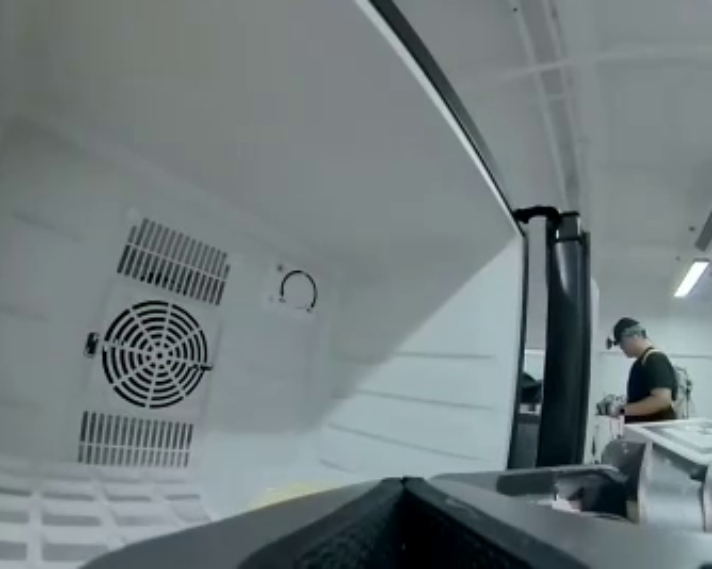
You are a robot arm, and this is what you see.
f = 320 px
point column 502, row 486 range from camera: 0.126 metres
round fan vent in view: yes
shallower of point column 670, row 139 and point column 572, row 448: point column 572, row 448
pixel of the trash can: trash can not found
